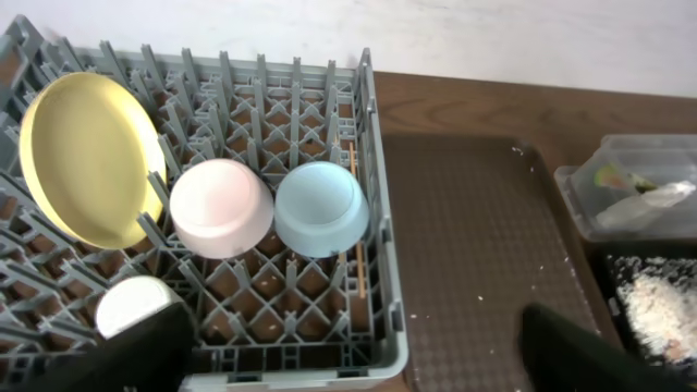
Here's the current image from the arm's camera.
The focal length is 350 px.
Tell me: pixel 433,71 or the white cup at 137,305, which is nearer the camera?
The white cup at 137,305 sits closer.
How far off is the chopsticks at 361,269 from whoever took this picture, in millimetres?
I'd say 448 mm.
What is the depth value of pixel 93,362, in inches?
It's about 2.4 in away.
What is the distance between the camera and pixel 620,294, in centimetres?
About 51.1 cm.
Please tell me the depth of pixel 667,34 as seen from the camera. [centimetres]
64.8 cm from the camera.
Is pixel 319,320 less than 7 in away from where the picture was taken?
No
